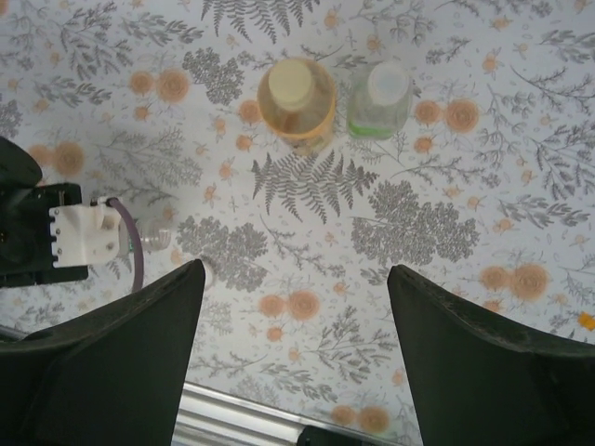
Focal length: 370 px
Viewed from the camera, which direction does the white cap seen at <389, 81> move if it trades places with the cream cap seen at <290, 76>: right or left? left
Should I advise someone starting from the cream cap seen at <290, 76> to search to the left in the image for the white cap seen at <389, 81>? no
